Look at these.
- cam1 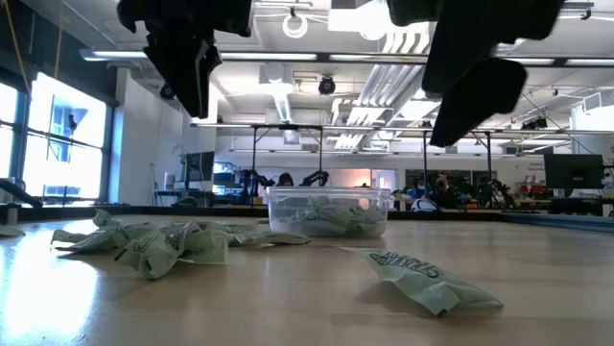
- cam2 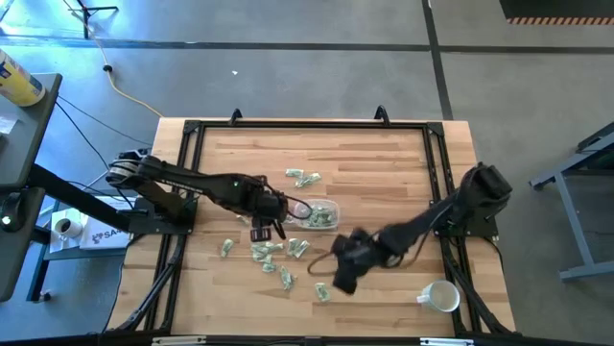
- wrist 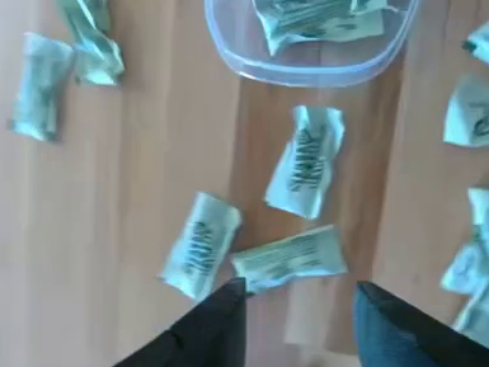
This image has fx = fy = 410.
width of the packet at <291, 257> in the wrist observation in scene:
24 mm
